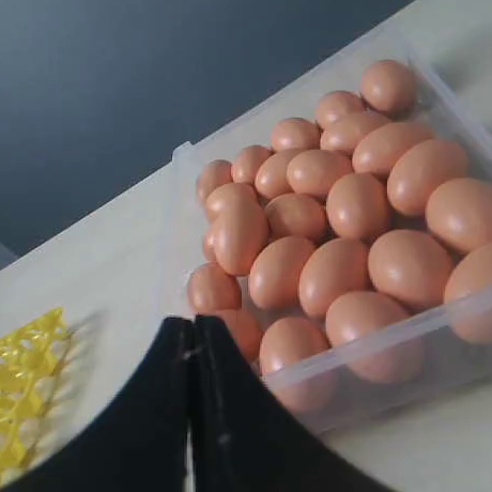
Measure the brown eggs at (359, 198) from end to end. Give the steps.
Physical size ≈ 4.8 cm
Edge pixels: (359, 173), (359, 240)
Size in pixels = 240 - 173 = 67 px
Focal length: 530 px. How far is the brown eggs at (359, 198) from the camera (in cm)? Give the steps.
Distance = focal length · physical size / size in pixels = 530 · 4.8 / 67 = 38.0 cm
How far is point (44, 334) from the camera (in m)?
0.557
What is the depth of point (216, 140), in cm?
56.0
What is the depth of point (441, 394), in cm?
27.8
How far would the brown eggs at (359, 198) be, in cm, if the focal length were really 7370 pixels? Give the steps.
Distance = focal length · physical size / size in pixels = 7370 · 4.8 / 67 = 528.0 cm
